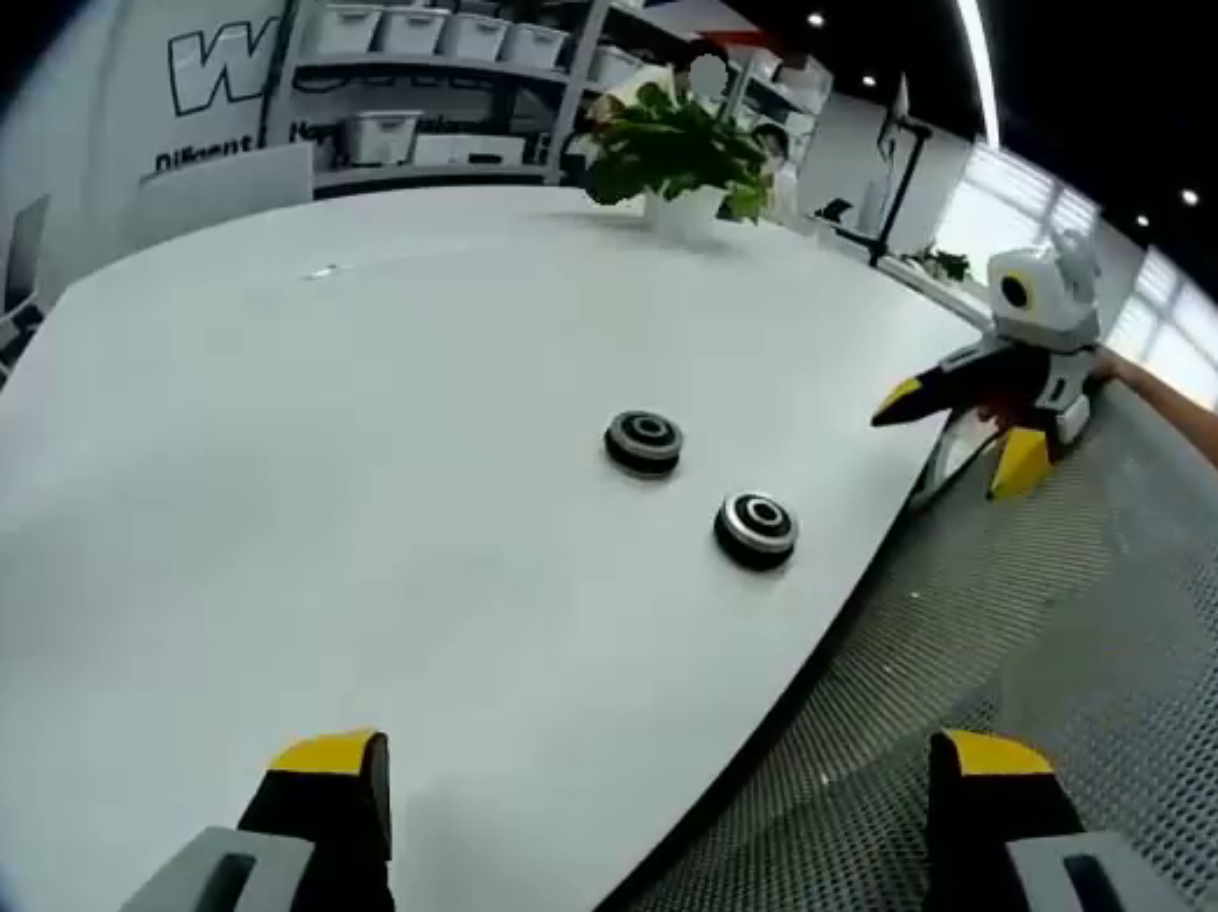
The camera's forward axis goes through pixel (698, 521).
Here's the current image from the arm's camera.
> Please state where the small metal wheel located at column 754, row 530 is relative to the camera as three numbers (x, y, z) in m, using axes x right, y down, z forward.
[0.037, 0.008, 0.243]
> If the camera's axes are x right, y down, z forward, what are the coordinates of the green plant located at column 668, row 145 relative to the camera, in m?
[-0.019, -0.652, 0.695]
